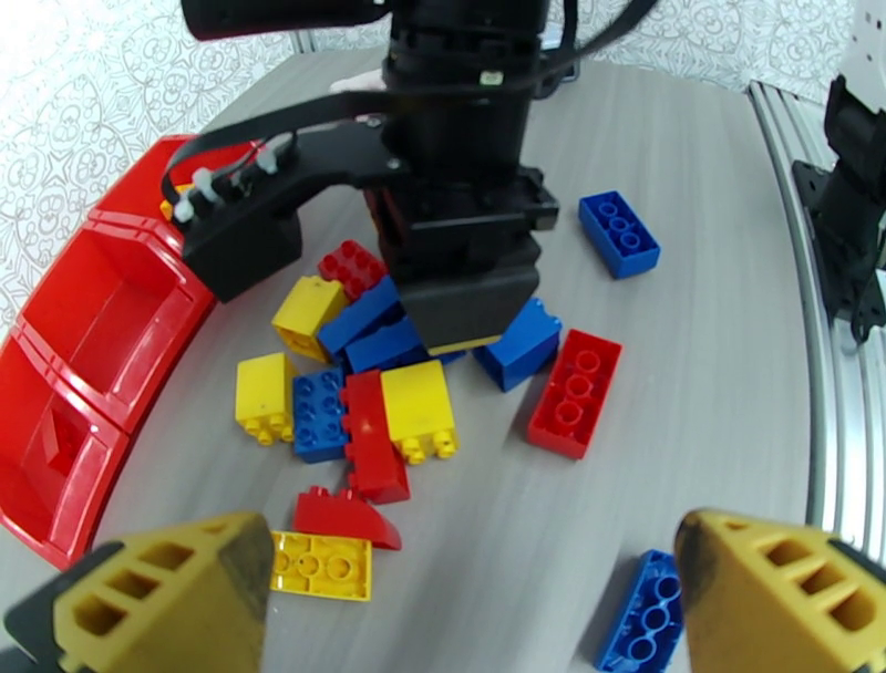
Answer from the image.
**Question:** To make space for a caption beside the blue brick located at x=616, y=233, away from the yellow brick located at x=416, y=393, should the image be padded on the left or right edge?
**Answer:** Right

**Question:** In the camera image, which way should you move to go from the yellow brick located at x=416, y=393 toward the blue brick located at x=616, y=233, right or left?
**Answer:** Right

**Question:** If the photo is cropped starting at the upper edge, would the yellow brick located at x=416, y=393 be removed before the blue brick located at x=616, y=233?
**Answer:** No

